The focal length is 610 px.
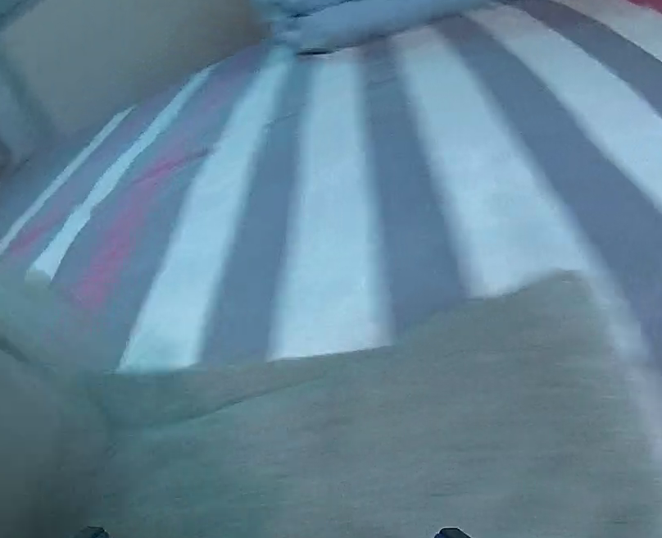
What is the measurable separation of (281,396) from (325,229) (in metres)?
0.16

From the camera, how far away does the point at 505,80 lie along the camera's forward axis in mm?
449

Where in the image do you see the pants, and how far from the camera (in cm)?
[356,446], 20.0 cm

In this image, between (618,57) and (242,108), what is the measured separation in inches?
16.80

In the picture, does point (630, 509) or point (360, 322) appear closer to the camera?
point (630, 509)

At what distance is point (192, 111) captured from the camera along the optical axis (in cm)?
83.5

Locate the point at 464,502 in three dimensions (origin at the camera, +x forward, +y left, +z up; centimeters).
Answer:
(17.2, -4.1, -6.8)

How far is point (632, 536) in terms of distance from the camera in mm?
143

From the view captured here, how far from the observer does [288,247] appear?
358mm

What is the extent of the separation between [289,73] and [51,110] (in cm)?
121.6

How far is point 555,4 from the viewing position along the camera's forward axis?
1.984 ft

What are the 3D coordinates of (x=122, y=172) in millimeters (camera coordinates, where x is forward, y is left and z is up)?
(713, 248, 124)

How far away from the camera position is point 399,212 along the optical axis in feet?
1.12

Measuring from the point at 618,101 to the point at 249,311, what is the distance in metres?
0.27

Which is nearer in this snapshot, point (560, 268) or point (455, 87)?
point (560, 268)

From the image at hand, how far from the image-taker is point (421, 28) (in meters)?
0.72

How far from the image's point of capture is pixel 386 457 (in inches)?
7.63

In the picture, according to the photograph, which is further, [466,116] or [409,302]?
[466,116]
